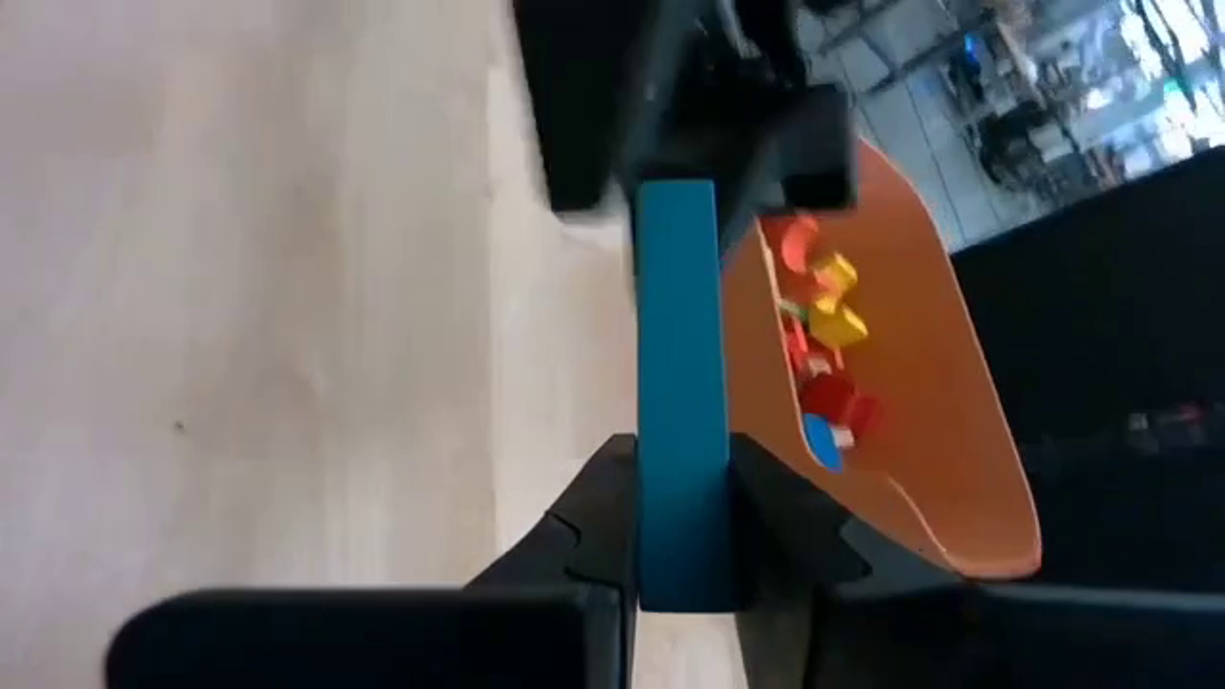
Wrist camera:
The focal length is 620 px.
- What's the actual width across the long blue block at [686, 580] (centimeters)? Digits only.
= 1.3
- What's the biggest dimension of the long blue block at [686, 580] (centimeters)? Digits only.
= 6.6
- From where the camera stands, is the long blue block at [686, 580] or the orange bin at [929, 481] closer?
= long blue block
